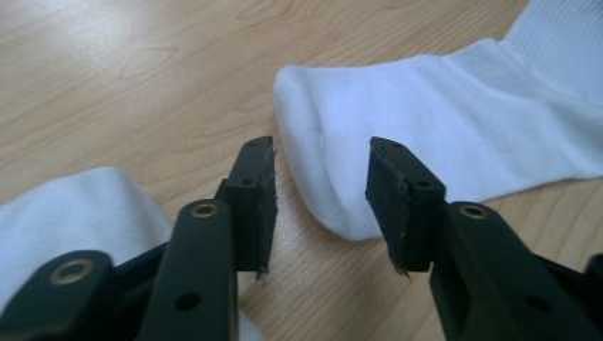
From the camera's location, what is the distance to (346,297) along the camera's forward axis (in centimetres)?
11.0

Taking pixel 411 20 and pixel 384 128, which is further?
pixel 411 20

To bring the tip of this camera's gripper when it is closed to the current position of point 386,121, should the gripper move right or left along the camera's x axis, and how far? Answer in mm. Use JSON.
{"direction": "right", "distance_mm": 28}

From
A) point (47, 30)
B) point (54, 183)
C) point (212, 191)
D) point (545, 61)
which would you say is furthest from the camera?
point (545, 61)

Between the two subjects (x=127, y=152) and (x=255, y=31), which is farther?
(x=255, y=31)

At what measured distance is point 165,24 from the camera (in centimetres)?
16.2

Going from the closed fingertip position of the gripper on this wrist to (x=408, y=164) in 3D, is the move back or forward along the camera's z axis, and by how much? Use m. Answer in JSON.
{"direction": "back", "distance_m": 0.026}

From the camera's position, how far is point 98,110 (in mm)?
135

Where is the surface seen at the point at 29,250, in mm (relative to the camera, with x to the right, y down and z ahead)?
(-74, 22, 83)

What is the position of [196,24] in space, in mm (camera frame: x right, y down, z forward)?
(-56, -78, 164)

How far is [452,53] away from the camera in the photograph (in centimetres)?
17.3

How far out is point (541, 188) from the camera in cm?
13.9

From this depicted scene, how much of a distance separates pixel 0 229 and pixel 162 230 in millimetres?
43

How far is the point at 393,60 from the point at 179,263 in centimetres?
15.1

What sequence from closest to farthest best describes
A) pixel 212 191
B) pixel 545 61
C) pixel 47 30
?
pixel 212 191
pixel 47 30
pixel 545 61

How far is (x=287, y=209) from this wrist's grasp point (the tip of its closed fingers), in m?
0.023

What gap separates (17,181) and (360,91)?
0.478 ft

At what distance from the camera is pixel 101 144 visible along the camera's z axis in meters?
0.127

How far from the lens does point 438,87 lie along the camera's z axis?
6.19 inches

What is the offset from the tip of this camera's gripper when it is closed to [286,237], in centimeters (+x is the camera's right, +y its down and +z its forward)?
(-1.6, 2.4, 0.6)

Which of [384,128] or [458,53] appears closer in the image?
[384,128]

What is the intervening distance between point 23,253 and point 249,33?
0.135 meters

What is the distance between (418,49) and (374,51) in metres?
0.026

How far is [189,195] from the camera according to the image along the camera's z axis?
12.1 centimetres

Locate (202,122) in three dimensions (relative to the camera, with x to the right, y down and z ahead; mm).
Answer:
(-44, -21, 137)

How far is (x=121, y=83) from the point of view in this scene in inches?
5.60

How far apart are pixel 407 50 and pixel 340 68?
0.043 meters
